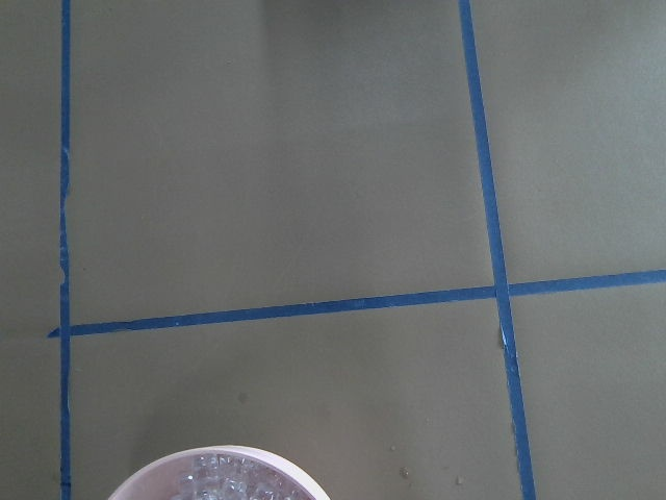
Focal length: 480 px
In this image, the depth of the spot at pixel <293, 384> is roughly 0.420 meters.
From the viewpoint of this photo, the spot at pixel <470, 115> is 0.427 meters away.
Looking through the camera, the spot at pixel <223, 116> is about 0.462 meters away.
